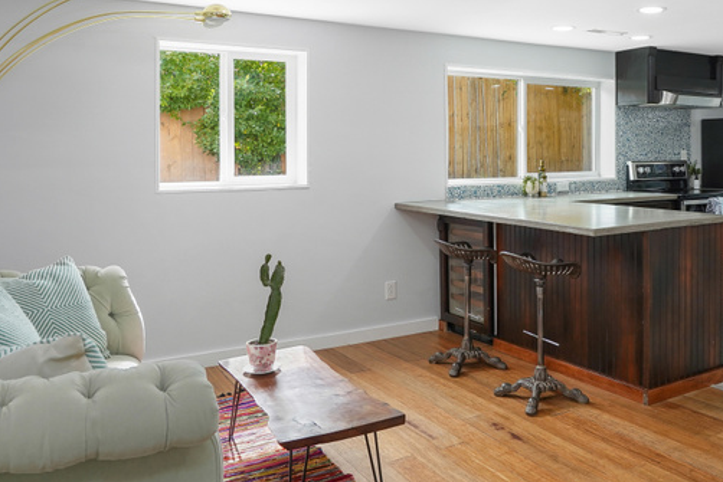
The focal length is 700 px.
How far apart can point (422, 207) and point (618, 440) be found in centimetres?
220

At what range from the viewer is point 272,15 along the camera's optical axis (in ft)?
15.0

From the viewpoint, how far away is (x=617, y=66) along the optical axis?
594 centimetres

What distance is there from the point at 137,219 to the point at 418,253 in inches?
74.5

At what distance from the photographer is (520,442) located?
3219mm

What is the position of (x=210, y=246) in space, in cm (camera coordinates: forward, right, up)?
(464, -88, -1)

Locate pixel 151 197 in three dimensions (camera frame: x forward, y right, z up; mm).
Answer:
(4470, -1190, 280)

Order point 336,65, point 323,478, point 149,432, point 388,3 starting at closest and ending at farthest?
point 149,432 < point 323,478 < point 388,3 < point 336,65

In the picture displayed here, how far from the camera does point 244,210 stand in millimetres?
4690

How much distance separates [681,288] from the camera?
3.65m

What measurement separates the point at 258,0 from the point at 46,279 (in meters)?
1.92

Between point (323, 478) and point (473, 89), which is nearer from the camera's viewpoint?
point (323, 478)

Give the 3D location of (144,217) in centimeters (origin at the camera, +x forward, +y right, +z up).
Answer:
(447, -122, 16)

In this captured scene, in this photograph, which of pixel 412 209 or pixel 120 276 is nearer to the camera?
pixel 120 276

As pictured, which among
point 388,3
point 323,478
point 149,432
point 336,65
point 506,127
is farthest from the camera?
point 506,127

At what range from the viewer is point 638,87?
5709mm

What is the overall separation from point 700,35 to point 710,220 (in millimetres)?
2021

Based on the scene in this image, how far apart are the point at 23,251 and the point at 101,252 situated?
37 centimetres

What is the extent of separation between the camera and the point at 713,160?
6589mm

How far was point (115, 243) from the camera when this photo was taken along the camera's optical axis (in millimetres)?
4408

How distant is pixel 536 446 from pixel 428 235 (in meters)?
2.31

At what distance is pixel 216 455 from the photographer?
1.98 metres

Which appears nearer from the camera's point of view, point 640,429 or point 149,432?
point 149,432
